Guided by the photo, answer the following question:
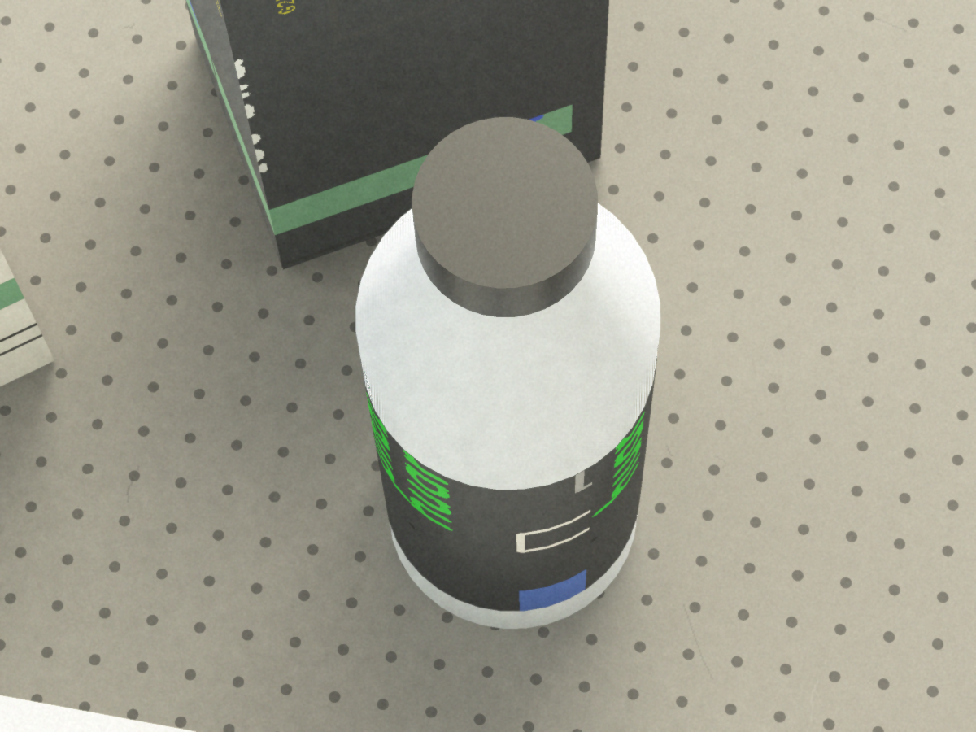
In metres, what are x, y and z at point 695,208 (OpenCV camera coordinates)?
(0.047, -0.036, 0.622)

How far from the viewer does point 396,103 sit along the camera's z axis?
22.07 inches

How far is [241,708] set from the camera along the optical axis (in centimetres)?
58.4

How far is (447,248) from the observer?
437 millimetres

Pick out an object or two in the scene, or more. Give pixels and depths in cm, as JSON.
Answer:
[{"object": "bottle", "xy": [509, 376], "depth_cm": 46.2}]

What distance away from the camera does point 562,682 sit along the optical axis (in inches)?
23.04

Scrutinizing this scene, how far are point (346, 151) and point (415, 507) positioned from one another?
3.38 inches

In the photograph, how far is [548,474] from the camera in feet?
1.603

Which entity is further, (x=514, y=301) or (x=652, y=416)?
(x=652, y=416)

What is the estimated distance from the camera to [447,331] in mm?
459

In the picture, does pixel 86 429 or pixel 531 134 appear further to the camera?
pixel 86 429

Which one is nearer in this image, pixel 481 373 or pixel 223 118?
pixel 481 373

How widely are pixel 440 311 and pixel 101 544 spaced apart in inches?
6.57

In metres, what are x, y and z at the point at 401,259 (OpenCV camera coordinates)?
(-0.015, -0.018, 0.469)

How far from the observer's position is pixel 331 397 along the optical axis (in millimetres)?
608

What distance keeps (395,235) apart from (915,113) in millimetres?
190

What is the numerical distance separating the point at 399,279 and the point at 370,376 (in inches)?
0.93

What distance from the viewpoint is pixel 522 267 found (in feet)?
1.428
